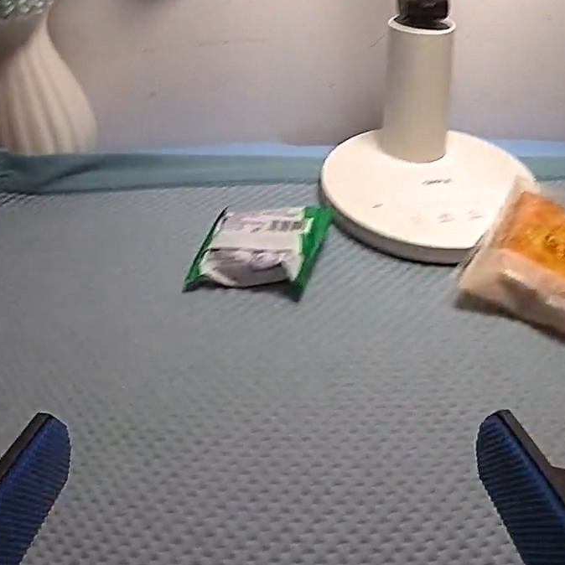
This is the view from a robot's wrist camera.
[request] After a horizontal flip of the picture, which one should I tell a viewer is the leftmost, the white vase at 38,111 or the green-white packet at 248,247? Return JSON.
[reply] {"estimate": "the green-white packet"}
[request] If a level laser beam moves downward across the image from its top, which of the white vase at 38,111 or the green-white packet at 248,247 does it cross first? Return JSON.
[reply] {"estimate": "the white vase"}
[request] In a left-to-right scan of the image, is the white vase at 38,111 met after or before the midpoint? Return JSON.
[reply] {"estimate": "before"}
